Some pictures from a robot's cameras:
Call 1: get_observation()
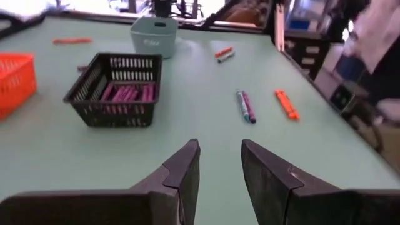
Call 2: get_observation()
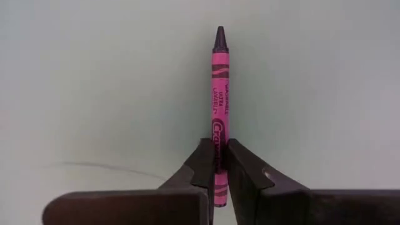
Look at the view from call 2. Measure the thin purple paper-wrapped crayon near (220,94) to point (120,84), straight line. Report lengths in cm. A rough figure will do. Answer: 5 cm.
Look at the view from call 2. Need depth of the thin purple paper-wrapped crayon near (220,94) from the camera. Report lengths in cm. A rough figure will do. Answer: 10 cm.
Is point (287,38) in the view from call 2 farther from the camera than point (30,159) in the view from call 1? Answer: No.
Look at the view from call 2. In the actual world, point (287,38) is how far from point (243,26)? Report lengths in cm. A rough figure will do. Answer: 2 cm.
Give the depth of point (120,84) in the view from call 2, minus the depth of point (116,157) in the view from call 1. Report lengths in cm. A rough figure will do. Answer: -14 cm.
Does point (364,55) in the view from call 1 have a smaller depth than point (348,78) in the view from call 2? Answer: No.
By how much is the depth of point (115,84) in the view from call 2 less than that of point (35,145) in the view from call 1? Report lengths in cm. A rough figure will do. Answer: 15 cm.
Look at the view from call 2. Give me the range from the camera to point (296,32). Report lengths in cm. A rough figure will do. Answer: 10 cm.
